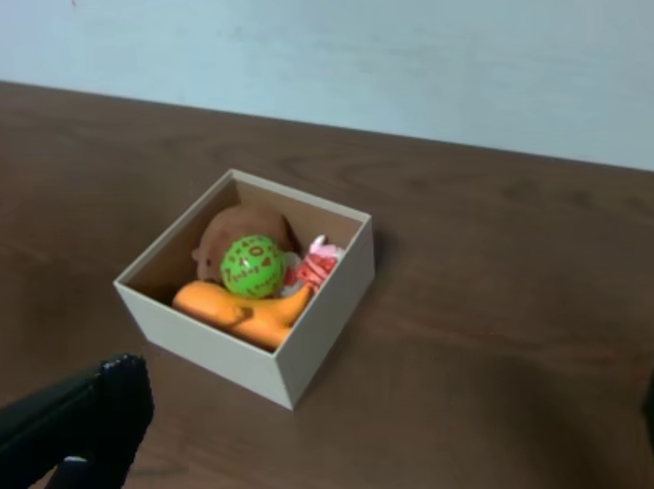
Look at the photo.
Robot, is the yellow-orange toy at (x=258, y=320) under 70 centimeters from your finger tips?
Yep.
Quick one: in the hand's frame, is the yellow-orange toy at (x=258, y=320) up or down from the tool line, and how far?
Down 24.1 centimeters.
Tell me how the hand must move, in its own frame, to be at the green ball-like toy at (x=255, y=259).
Left 13.7 centimeters, down 19.1 centimeters and forward 37.7 centimeters.
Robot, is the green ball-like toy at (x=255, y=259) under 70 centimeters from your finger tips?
Yep.
